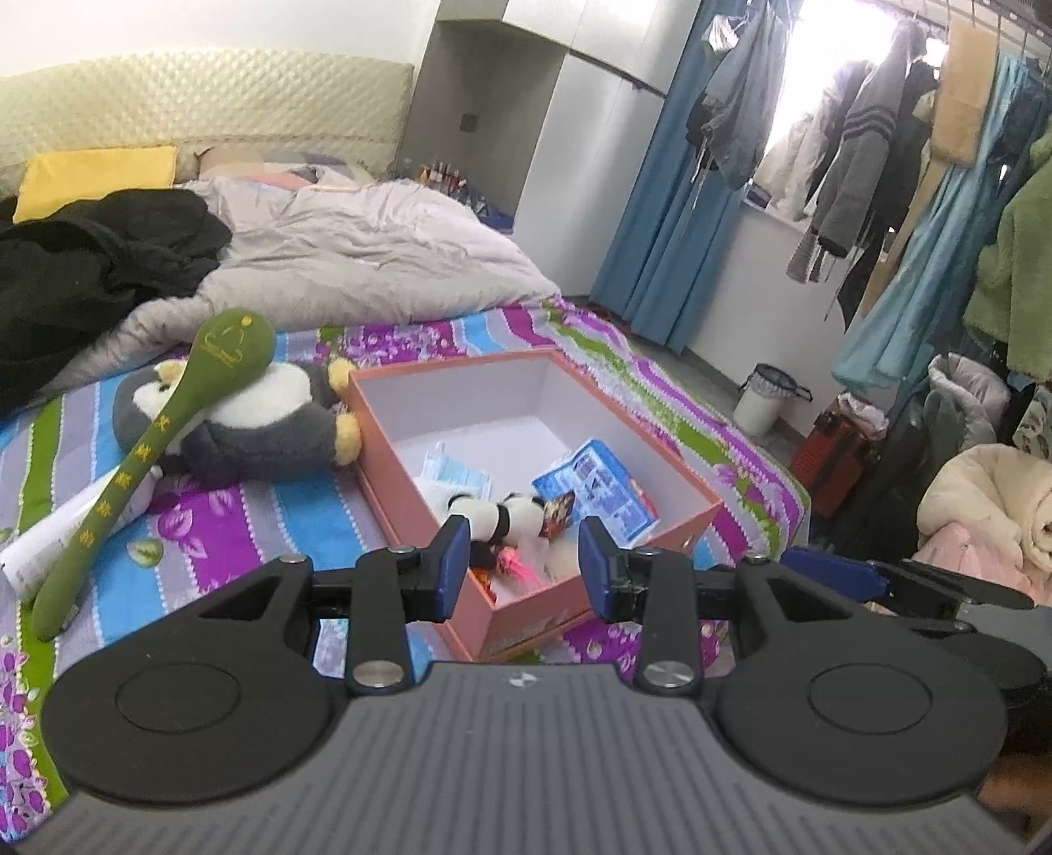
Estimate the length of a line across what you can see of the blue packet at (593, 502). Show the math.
True span ≈ 9.2 cm
Opposite edges: (569, 523), (629, 474)
Span in the image = √((629 - 569)² + (523 - 474)²) = 77 px
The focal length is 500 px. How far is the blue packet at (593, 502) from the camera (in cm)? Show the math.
Distance from the camera = focal length × true span / span in the image = 500 × 9.2 / 77 = 59.7 cm
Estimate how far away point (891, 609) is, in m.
0.164
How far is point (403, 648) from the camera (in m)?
0.065
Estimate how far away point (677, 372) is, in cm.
240.6
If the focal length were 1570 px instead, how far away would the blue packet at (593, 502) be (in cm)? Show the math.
Distance from the camera = focal length × true span / span in the image = 1570 × 9.2 / 77 = 187.6 cm
